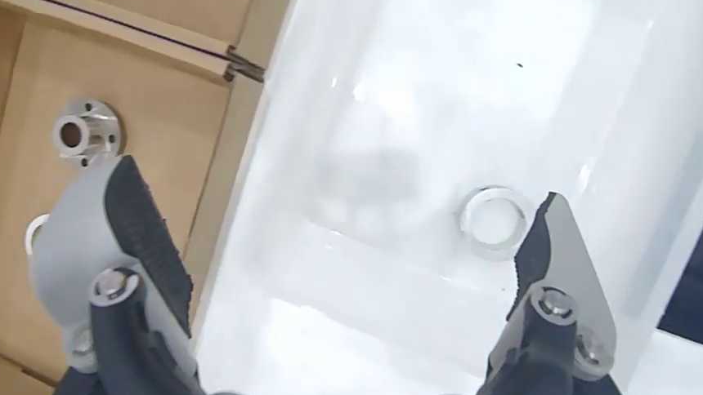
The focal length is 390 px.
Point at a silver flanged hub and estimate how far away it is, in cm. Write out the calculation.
Location: (86, 132)
Edge pixels: (54, 144), (117, 118)
Size in the image = √((117 − 54)² + (144 − 118)²) = 68 px
Real size ≈ 4.7 cm
Depth = focal length × real size ÷ size in the image = 390 × 4.7 ÷ 68 = 27.0 cm
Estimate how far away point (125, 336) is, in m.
0.073
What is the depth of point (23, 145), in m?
0.306
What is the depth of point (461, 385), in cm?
28.4
